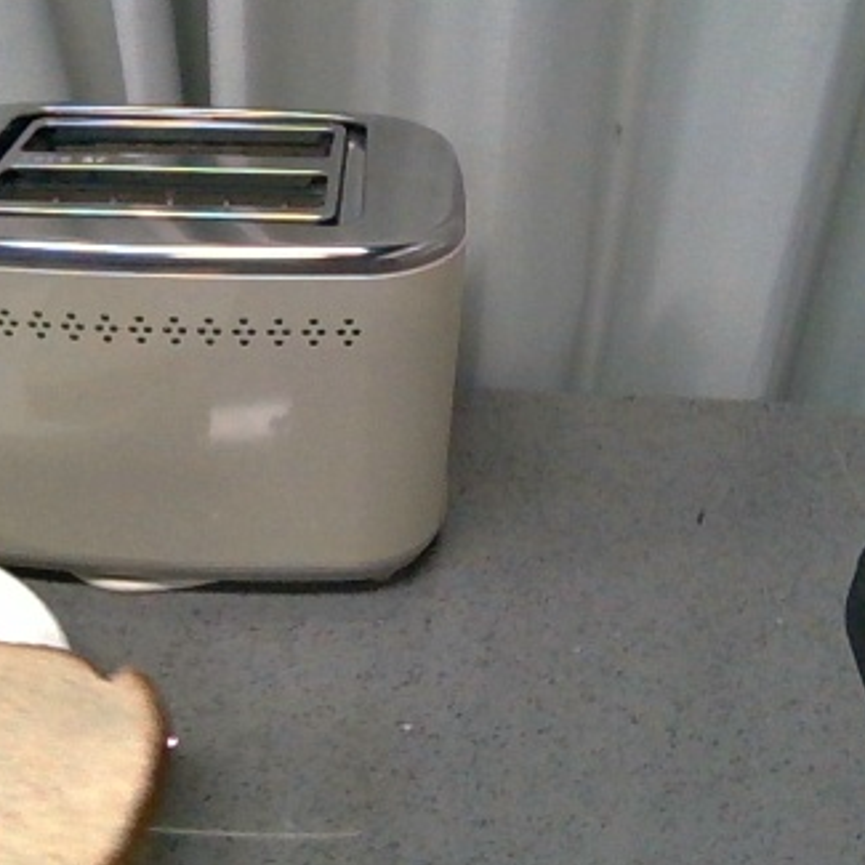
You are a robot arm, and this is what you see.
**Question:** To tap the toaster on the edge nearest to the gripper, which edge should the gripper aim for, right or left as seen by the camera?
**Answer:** right

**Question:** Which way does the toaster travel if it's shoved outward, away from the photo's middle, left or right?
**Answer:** left

